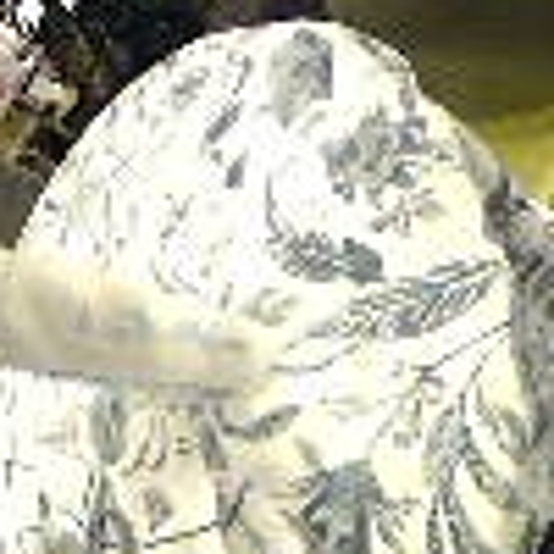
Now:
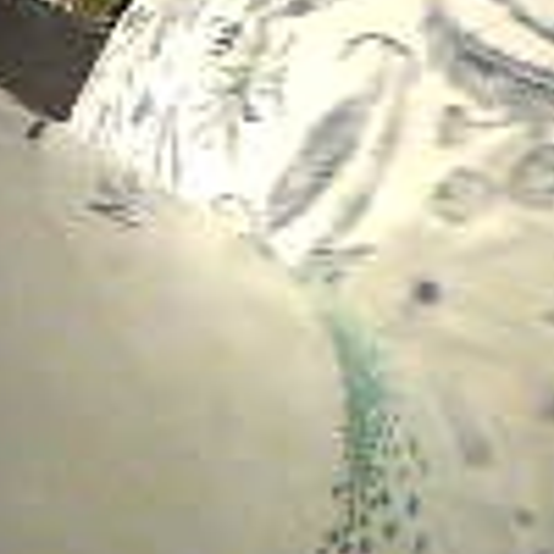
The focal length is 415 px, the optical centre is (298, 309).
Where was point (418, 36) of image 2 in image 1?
[147, 267]
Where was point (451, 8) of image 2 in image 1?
[156, 256]
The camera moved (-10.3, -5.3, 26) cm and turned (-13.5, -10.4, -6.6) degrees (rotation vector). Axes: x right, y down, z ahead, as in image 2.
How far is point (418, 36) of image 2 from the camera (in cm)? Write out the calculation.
Same point in image 1: (147, 267)
Lens distortion: too large to triangulate
Estimated depth ~ 11.8 cm
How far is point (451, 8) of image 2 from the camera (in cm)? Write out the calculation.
Same point in image 1: (156, 256)
Lens distortion: too large to triangulate
Estimated depth ~ 11.0 cm
